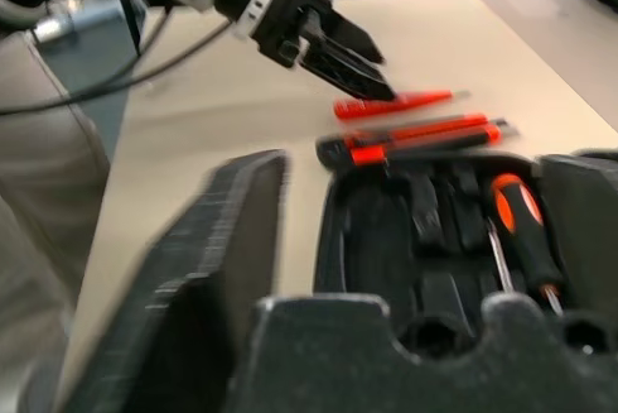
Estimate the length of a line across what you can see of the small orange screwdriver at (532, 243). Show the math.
Physical size ≈ 2.0 cm
Edges: (510, 251), (546, 239)
Apparent size = √((546 - 510)² + (251 - 239)²) = 38 px
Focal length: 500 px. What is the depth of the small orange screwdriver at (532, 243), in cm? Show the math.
Distance = focal length · physical size / apparent size = 500 · 2.0 / 38 = 26.3 cm
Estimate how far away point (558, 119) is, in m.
0.373
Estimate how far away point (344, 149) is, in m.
0.345
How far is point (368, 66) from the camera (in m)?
0.363
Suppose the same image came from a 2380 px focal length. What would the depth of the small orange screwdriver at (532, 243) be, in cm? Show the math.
Distance = focal length · physical size / apparent size = 2380 · 2.0 / 38 = 125.3 cm
